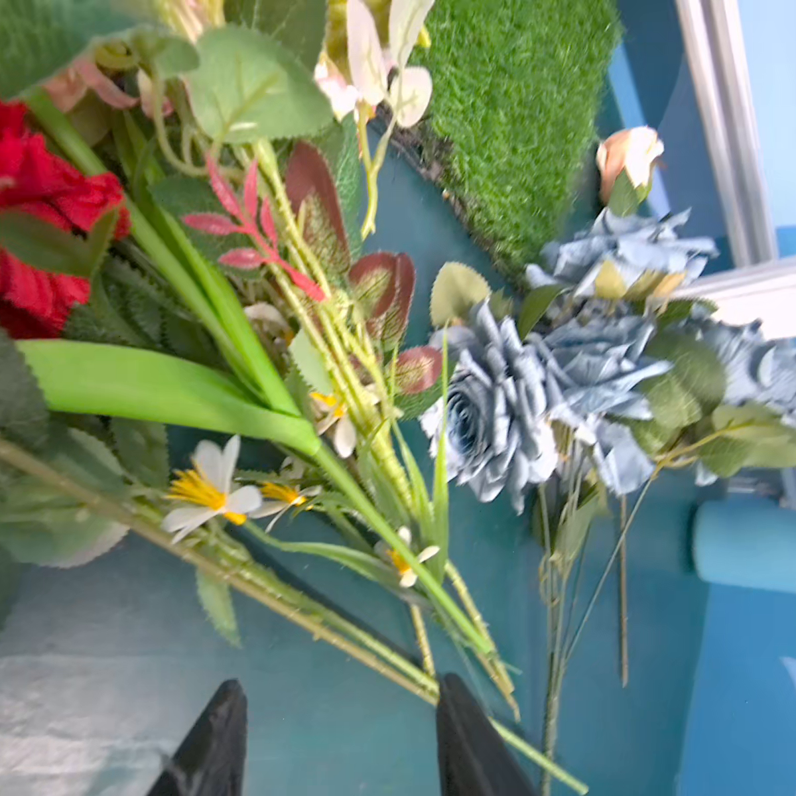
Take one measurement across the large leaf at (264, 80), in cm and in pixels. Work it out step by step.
True span ≈ 2.8 cm
Endpoints: (189, 89), (311, 75)
Apparent span = √((311 − 189)² + (89 − 75)²) = 123 px
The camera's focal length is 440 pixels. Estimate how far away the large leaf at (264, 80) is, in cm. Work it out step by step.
Depth = focal length × true span ÷ apparent span = 440 × 2.8 ÷ 123 = 10.0 cm
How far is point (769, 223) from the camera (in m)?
0.420
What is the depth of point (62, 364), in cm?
10.2
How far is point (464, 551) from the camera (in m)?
0.269
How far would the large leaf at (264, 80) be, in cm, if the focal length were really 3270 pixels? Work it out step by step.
Depth = focal length × true span ÷ apparent span = 3270 × 2.8 ÷ 123 = 74.4 cm
